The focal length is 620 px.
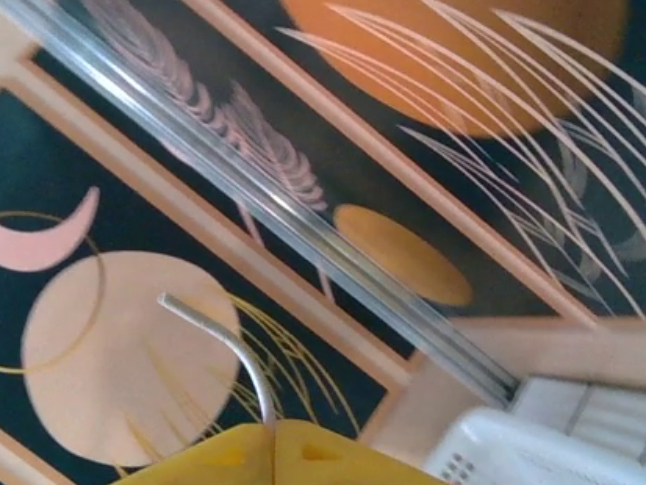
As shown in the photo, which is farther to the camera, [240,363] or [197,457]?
[240,363]

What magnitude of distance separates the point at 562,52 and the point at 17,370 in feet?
2.059

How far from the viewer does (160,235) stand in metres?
0.738

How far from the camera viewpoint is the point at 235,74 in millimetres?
574

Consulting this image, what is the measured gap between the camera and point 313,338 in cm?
78.4

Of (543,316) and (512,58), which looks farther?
(543,316)

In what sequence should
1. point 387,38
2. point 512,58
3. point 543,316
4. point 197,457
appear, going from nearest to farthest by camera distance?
point 197,457
point 512,58
point 387,38
point 543,316

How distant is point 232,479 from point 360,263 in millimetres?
716

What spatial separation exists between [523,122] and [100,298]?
515 millimetres

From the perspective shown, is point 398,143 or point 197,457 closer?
point 197,457

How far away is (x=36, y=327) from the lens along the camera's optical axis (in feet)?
2.237

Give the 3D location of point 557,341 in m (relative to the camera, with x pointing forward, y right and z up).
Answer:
(0.653, 0.236, -0.100)

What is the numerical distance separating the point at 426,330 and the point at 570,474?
0.298 metres

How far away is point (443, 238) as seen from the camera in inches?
24.02

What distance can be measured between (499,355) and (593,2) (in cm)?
56.5

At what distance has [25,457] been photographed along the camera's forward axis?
2.176 feet

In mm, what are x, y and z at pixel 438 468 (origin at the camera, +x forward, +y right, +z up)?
(626, 113, -222)

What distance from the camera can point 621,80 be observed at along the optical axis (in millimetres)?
326

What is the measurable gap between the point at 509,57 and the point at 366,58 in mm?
110

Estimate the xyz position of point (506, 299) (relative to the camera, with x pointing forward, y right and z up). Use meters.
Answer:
(0.644, 0.182, -0.057)

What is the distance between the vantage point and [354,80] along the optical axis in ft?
1.538

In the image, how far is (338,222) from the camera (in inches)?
29.25

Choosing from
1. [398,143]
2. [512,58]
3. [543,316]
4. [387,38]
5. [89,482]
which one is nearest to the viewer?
[512,58]
